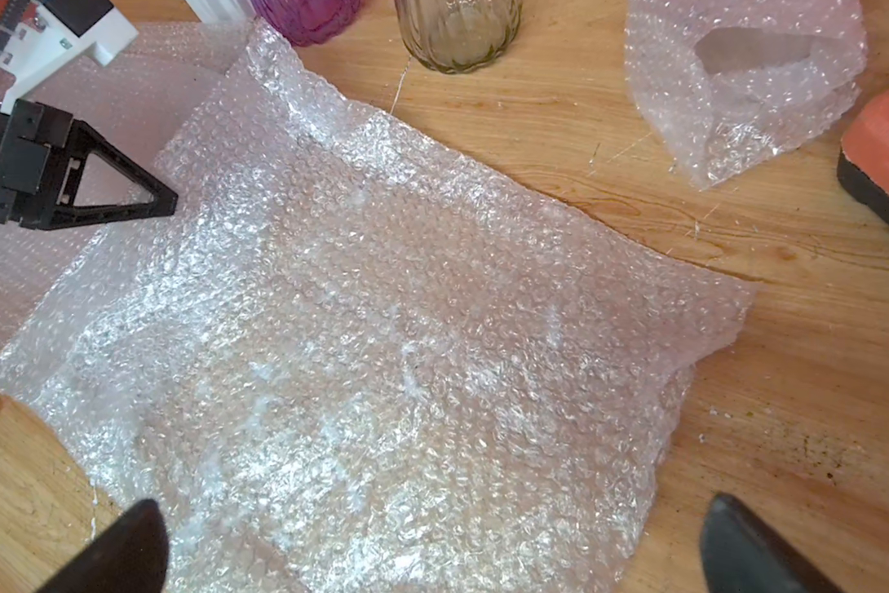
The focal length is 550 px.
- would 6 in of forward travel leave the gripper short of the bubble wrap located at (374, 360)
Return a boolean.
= true
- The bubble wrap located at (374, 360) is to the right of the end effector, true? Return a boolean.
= false
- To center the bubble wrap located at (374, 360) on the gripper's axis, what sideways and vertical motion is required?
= left by 1.6 in, then down by 5.6 in
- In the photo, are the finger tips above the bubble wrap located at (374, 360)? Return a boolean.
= false
